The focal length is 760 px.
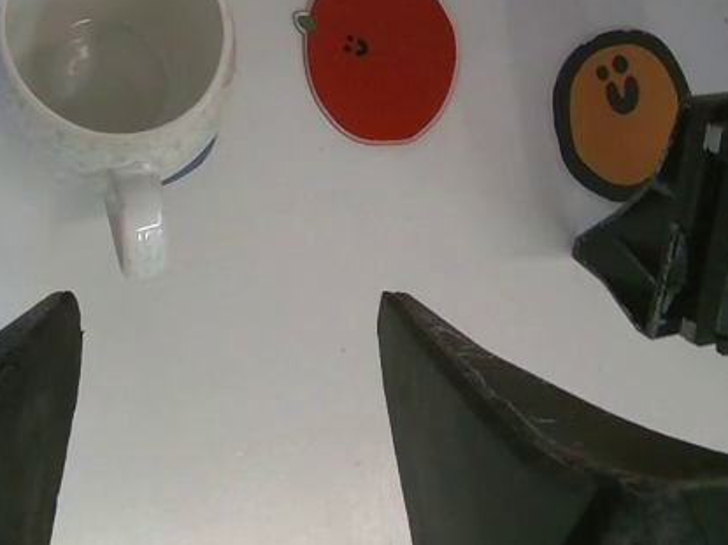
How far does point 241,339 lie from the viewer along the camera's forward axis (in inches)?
13.44

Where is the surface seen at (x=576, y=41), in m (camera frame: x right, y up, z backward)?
(0.108, 0.121, -0.407)

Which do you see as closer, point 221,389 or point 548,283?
point 221,389

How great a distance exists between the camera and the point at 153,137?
240 millimetres

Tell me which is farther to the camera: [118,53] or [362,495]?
[362,495]

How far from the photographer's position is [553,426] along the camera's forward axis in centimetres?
8.7

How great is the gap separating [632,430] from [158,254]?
19.6 cm

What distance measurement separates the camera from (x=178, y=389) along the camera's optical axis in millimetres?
331

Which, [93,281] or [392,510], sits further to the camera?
[392,510]

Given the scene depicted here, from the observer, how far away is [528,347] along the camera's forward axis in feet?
1.298

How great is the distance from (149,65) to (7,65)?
95 mm

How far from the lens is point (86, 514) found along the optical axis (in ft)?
1.037

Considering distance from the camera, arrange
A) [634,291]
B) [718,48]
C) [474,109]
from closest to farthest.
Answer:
1. [634,291]
2. [474,109]
3. [718,48]

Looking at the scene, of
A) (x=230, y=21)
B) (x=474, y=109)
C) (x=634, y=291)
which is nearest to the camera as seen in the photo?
(x=230, y=21)

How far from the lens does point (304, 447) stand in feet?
1.157

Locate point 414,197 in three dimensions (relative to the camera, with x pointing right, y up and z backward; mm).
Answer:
(23, 37, -373)

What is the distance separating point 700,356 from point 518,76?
0.177m

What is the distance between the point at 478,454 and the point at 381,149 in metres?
0.285

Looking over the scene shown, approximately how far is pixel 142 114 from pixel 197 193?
4.3 centimetres

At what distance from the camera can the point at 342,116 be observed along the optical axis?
0.359 metres

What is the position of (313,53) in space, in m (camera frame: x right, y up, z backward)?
(-0.025, 0.104, -0.354)

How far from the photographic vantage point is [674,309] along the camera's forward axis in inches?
13.03

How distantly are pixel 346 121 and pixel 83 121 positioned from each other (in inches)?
4.86
